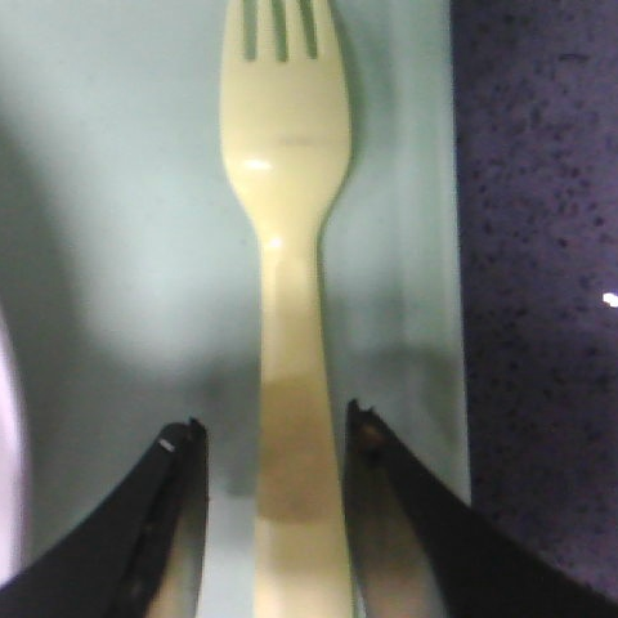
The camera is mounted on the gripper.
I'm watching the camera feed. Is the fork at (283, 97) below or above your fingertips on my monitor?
Above

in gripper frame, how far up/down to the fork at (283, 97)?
Up 6.3 centimeters

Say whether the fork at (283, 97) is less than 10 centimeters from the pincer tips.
Yes

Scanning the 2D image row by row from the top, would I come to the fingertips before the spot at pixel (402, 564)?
Yes

